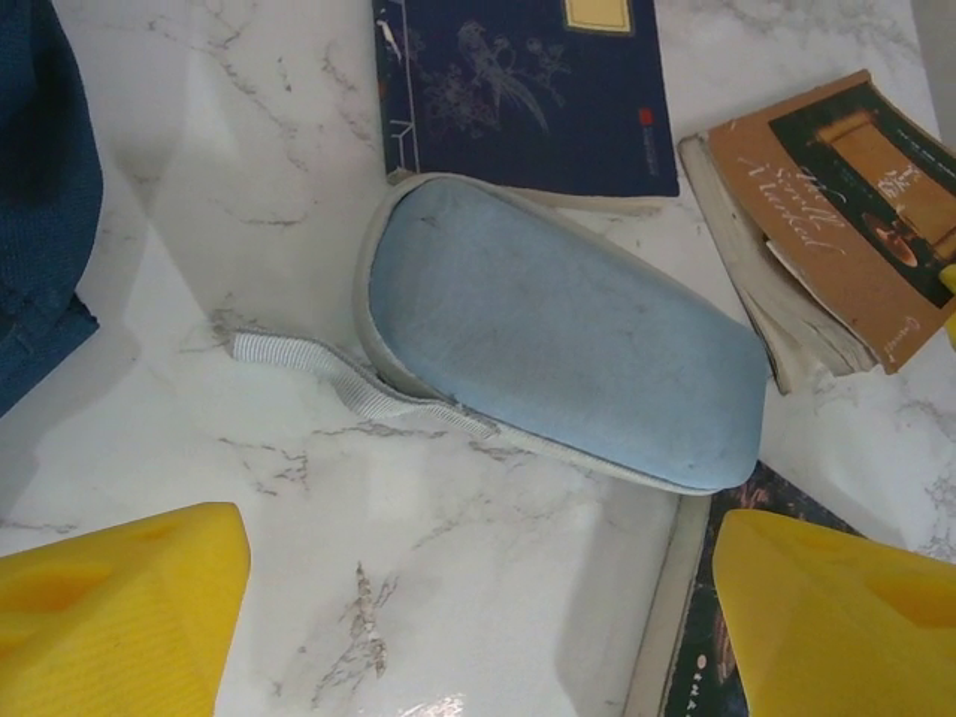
**Would the book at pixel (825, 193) survive a crop that discards everything to the right of the gripper?**
no

**To tow the book further from the centre of the photo, which side of it should the rope be tied to, right or left?**
right

